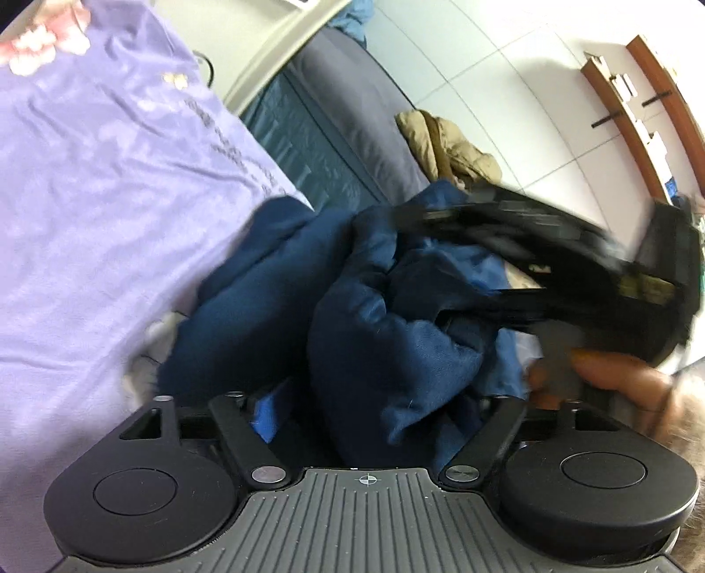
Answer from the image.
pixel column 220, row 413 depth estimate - 0.087 m.
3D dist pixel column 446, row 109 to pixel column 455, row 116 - 0.051 m.
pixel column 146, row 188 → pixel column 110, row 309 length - 0.106 m.
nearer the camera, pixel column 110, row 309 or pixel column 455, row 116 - Pixel column 110, row 309.
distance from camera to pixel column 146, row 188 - 0.210 m.
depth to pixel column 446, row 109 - 1.342 m.
